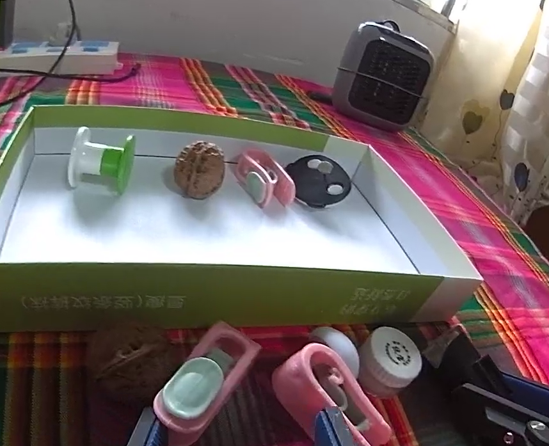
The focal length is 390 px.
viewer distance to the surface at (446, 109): 741 millimeters
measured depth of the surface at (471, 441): 150 millimeters
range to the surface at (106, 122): 229 millimeters
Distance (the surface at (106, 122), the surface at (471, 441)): 271 millimeters
